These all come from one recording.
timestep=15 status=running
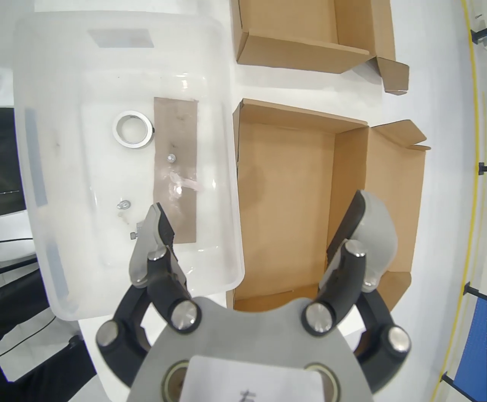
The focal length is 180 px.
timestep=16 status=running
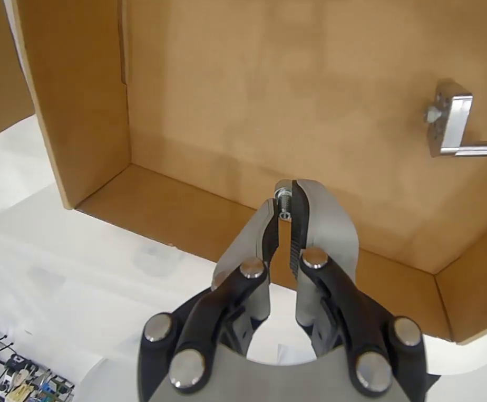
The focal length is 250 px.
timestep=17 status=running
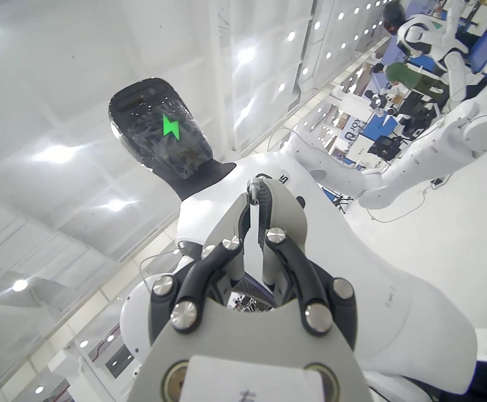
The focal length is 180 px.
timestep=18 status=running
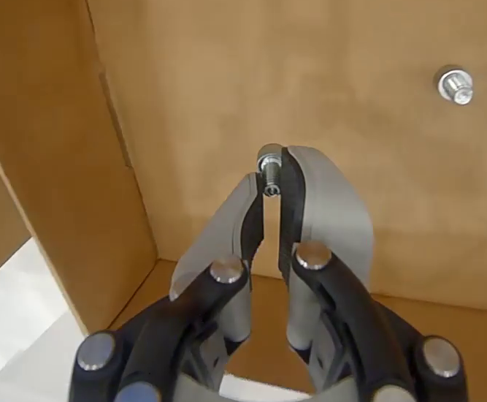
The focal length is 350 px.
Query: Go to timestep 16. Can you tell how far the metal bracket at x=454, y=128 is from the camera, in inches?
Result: The camera depth at the metal bracket at x=454, y=128 is 4.8 inches.
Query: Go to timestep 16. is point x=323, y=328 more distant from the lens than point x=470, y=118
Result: Nope
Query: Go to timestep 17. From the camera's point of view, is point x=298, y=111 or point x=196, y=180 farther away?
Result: Between point x=196, y=180 and point x=298, y=111, the more distant from the lens is point x=298, y=111.
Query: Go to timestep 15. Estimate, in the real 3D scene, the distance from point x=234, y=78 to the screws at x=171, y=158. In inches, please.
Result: The distance from point x=234, y=78 to the screws at x=171, y=158 is 6.3 inches.
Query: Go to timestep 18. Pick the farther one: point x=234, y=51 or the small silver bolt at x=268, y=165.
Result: Seen from the camera, of point x=234, y=51 and the small silver bolt at x=268, y=165 the further one is point x=234, y=51.
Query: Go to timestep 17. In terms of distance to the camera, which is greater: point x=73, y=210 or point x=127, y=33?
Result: Comparing point x=73, y=210 with point x=127, y=33, the object at greater depth is point x=73, y=210.
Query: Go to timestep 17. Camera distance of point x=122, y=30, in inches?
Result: Relative to the camera, point x=122, y=30 sits at a depth of 92.9 inches.
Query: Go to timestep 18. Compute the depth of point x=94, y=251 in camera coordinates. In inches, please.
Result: The camera sees point x=94, y=251 at a depth of 7.3 inches.
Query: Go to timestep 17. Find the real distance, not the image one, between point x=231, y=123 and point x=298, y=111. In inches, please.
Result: The distance of point x=231, y=123 from point x=298, y=111 is about 116.8 inches.
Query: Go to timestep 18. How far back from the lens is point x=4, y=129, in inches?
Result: The picture puts point x=4, y=129 at a depth of 5.1 inches.
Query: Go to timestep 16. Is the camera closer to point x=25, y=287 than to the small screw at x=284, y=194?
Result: Nope
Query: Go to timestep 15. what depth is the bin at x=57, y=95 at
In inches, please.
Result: The distance between the camera and the bin at x=57, y=95 comes out to 8.5 inches.
